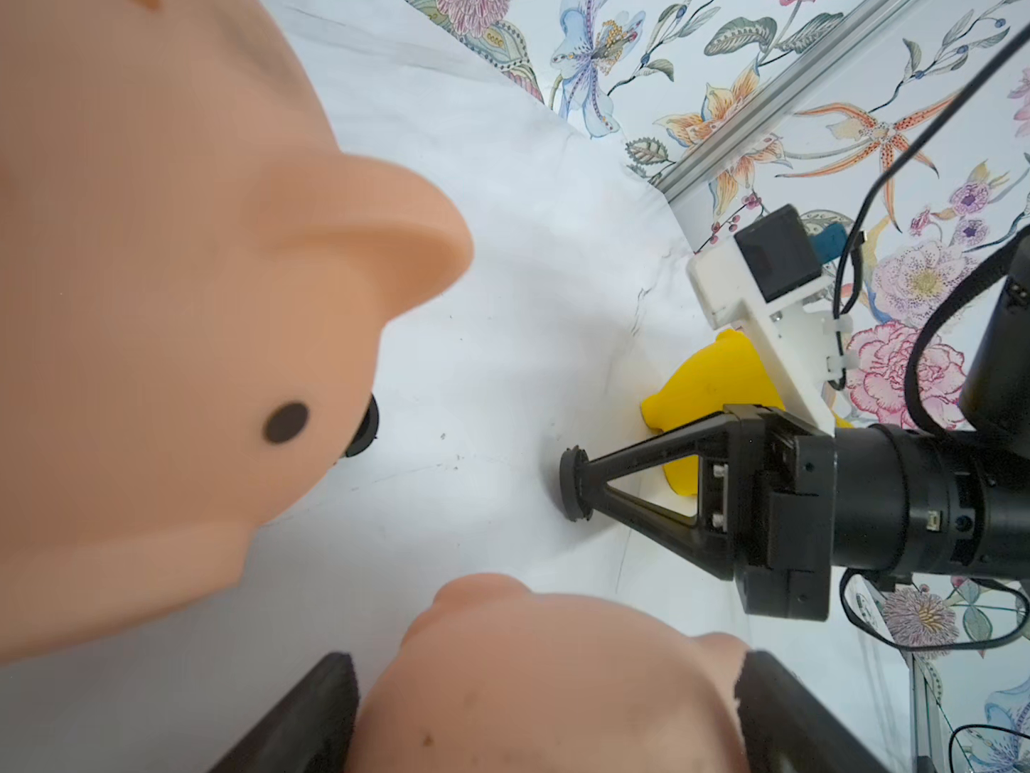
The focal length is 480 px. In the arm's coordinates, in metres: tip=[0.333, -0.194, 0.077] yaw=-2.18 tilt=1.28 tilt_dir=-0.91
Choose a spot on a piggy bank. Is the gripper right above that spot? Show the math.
Piggy bank: pixel (145, 267)
Where the gripper would land: (549, 682)
Gap right in the picture ~ -0.084 m
Gap up in the picture ~ 0.024 m
Picture right, in the arm's axes = (cos(yaw), sin(yaw)) = (cos(-2.18), sin(-2.18)) = (-0.572, -0.820)
Picture up, in the arm's axes = (-sin(yaw), cos(yaw)) = (0.820, -0.572)
Move = gap right * picture right + gap up * picture up = -0.084 * (-0.572, -0.820) + 0.024 * (0.820, -0.572) = (0.068, 0.055) m
Goal = tip + move = (0.333, -0.194) + (0.068, 0.055) = (0.401, -0.139) m
Distance to move = sqrt(0.068**2 + 0.055**2) = 0.087 m
Lined up (within 0.02 m)? 0.087 >= 0.02, so no
